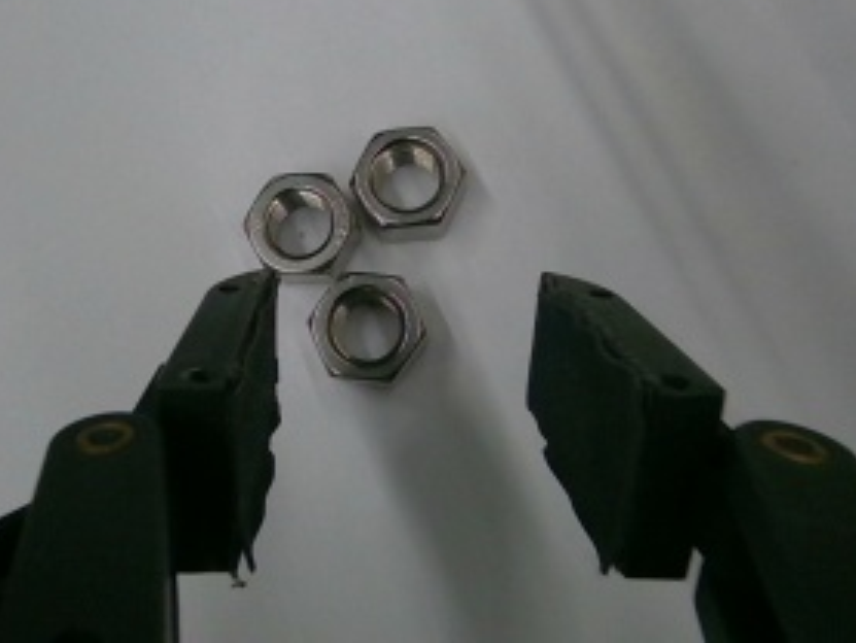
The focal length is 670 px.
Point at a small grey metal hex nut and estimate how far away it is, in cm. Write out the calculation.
Pixel: (292, 190)
Edge pixels: (245, 225), (360, 225)
Size in the image = 360 - 245 = 115 px
True size ≈ 2.4 cm
Depth = focal length · true size / size in the image = 670 · 2.4 / 115 = 14.0 cm
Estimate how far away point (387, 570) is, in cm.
13.1
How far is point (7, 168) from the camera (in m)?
0.16
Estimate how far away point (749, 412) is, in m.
0.13
